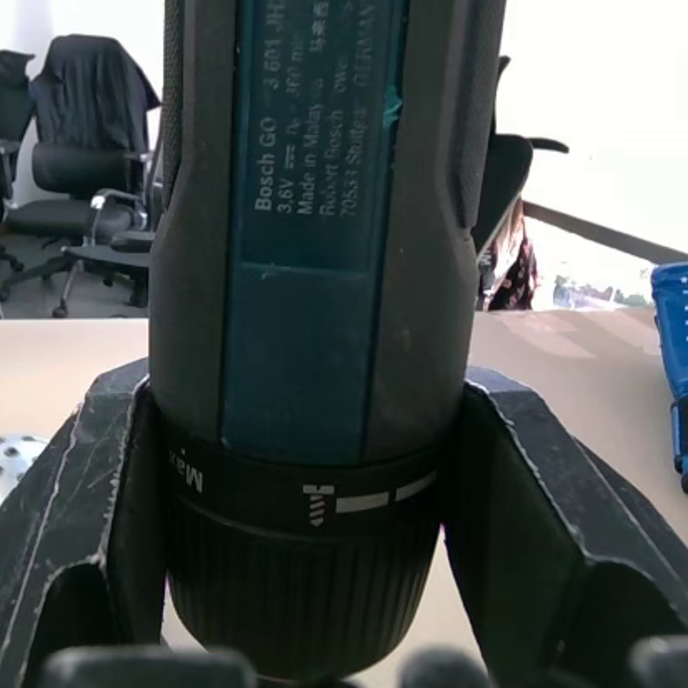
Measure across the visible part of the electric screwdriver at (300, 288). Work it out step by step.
True size ≈ 3.4 cm
Edges: (154, 282), (475, 297)
Size in the image = √((475 − 154)² + (297 − 282)²) = 321 px
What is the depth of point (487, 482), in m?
0.07
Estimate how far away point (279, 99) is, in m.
0.06
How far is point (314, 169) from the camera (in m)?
0.06
